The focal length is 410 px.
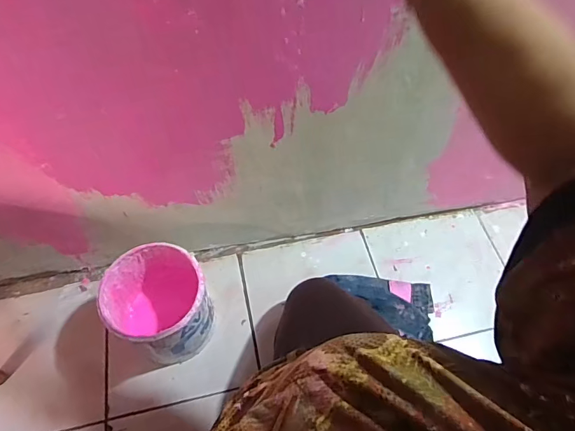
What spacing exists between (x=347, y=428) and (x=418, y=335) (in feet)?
1.973

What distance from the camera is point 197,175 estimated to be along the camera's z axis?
0.715 m

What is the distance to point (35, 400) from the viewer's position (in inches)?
30.24

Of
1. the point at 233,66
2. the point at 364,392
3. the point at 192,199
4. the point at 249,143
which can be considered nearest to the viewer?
the point at 364,392

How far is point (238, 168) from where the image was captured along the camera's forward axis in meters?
0.723

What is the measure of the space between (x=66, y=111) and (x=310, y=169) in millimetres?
407

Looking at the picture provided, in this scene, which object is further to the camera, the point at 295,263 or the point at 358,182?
the point at 295,263

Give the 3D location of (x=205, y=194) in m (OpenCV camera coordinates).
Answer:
(-0.152, -0.040, 0.761)

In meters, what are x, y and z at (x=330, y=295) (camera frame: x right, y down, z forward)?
(0.076, 0.141, 0.724)

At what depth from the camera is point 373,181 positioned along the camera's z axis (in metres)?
0.835

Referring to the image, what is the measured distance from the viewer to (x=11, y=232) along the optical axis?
0.747m

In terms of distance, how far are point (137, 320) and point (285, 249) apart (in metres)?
0.350

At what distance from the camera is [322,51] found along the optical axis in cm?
54.9

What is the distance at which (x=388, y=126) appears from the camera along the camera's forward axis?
2.298ft

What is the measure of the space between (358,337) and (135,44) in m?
0.422

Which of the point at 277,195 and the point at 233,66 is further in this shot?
the point at 277,195

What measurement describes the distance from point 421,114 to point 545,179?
392 mm

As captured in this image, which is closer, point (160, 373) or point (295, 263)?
point (160, 373)

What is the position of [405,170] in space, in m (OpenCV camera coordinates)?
(0.240, -0.091, 0.833)

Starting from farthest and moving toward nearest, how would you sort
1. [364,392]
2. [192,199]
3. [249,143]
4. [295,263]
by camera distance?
1. [295,263]
2. [192,199]
3. [249,143]
4. [364,392]

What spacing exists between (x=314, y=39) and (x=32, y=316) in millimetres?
781

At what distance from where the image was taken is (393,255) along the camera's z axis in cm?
94.6

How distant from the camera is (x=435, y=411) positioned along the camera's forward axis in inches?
9.29
